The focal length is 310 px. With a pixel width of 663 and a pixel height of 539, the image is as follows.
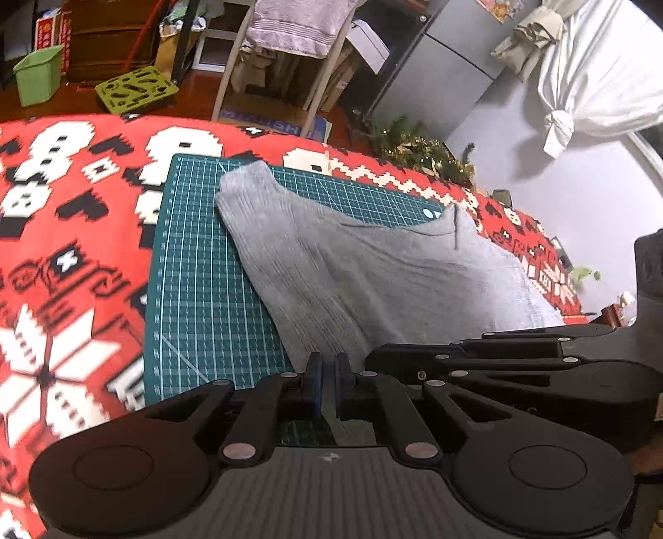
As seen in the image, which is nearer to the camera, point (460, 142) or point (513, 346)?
point (513, 346)

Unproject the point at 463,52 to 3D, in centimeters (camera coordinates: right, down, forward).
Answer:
(62.0, -111.2, 103.0)

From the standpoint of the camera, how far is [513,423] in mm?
61

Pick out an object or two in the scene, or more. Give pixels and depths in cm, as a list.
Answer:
- cloth (75, 216): 15.5 cm
- mat (199, 290): 17.3 cm

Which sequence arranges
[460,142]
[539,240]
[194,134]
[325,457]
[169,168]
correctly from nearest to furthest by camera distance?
[325,457], [169,168], [194,134], [539,240], [460,142]

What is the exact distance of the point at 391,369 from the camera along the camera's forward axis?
0.535ft

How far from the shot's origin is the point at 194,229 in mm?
192

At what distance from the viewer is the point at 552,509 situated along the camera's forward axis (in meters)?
0.032

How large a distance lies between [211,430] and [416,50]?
59.74 inches

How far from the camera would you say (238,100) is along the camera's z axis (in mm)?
1144

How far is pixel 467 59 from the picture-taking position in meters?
1.069

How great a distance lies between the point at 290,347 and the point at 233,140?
20.6 centimetres

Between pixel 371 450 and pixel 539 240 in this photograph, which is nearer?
pixel 371 450

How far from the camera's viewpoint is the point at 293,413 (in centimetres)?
8.9

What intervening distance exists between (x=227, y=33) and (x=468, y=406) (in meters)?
1.727

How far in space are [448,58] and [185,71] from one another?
125.3 cm

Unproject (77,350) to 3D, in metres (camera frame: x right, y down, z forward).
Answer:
(-0.139, 0.034, 0.123)

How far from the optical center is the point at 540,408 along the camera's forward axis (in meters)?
0.078
